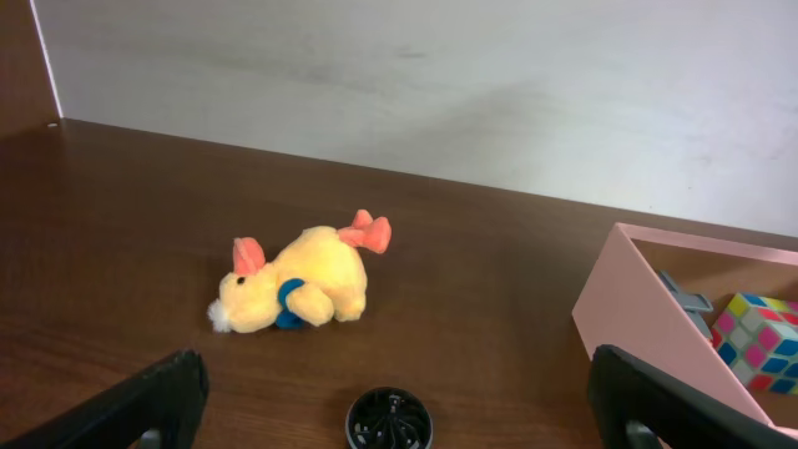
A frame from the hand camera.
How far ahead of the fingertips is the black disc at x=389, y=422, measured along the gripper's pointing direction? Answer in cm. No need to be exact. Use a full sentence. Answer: The axial distance from the jaws to the black disc at x=389, y=422 is 9 cm.
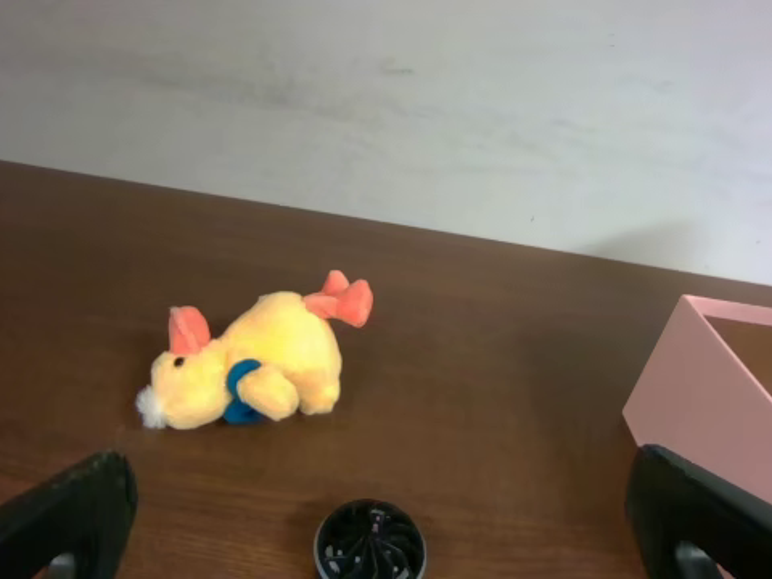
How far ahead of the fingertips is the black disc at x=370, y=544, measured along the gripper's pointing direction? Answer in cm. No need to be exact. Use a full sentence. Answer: The axial distance from the jaws to the black disc at x=370, y=544 is 9 cm.
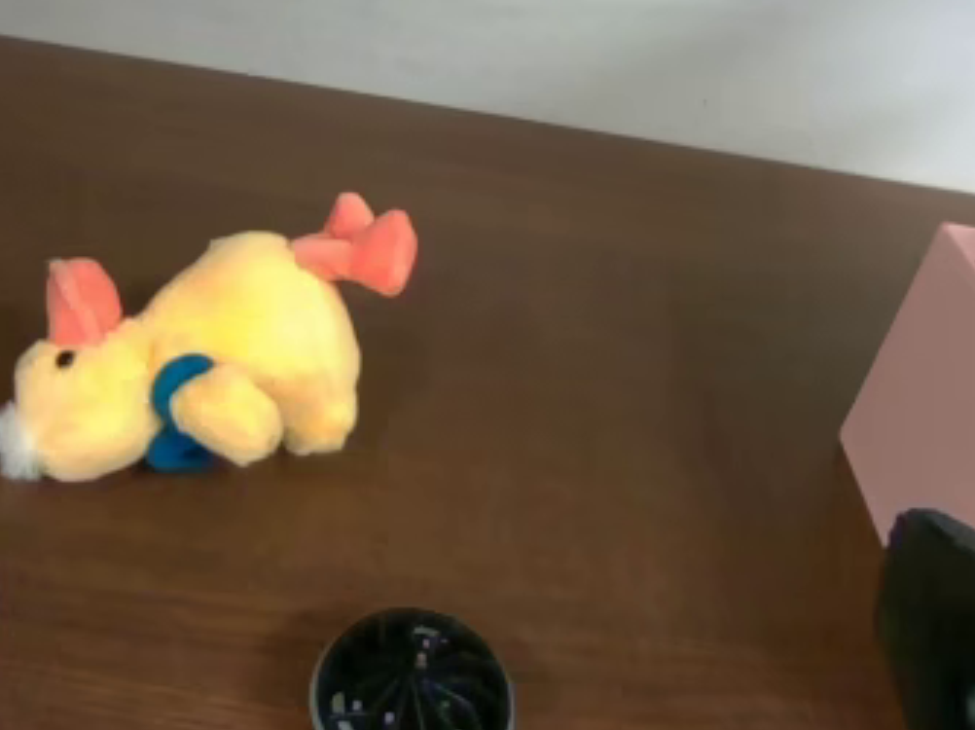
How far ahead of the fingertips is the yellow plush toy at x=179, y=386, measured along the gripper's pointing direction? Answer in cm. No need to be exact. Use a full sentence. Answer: The axial distance from the jaws to the yellow plush toy at x=179, y=386 is 17 cm.
